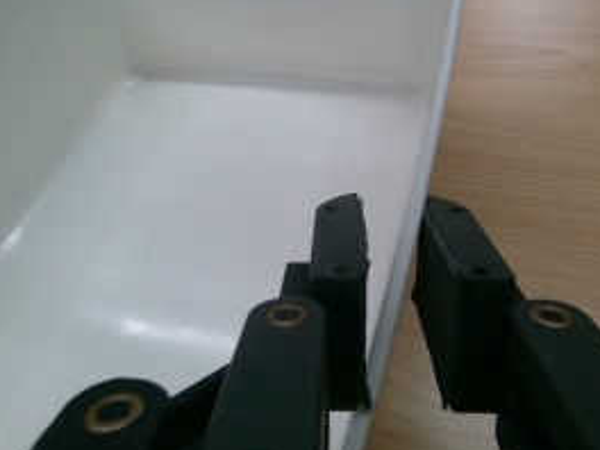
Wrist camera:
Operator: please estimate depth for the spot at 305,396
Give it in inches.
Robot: 2.2 inches.
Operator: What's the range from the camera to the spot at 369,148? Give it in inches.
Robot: 9.0 inches.
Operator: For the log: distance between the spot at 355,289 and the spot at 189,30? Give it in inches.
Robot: 9.1 inches.
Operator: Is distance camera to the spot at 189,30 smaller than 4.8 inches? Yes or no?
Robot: No.
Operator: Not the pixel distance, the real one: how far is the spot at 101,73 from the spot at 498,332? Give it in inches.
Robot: 10.3 inches.
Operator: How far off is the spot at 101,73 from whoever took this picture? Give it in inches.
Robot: 10.8 inches.
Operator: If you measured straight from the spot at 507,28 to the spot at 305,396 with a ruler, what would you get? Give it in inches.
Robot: 10.6 inches.
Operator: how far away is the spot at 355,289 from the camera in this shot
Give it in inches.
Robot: 3.0 inches.
